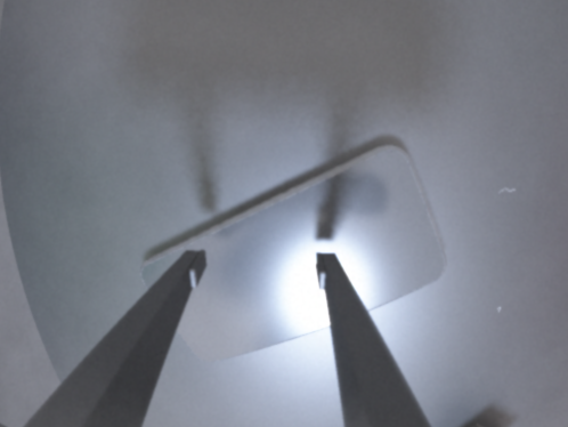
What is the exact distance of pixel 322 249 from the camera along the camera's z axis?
0.139 meters

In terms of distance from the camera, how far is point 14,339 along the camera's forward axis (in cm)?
29.3

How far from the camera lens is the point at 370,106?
127 mm

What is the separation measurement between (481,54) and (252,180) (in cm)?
12.2

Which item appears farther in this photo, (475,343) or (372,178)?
(475,343)

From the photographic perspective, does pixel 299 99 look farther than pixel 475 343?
No

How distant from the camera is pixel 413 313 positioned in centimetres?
15.3

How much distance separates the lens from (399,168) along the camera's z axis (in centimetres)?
12.5

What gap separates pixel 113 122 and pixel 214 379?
0.528 ft

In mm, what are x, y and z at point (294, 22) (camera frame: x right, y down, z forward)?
(5, -81, 120)

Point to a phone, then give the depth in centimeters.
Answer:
(281, 247), 14.1 centimeters

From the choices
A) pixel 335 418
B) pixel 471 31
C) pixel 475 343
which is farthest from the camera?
pixel 335 418

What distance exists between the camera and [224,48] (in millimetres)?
126

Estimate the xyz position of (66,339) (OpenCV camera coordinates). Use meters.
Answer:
(-0.165, 0.098, 0.193)

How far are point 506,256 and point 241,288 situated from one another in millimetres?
138

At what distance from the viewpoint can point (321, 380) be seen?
0.172 m

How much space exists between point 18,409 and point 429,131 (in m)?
0.544

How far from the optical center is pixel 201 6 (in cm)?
12.1
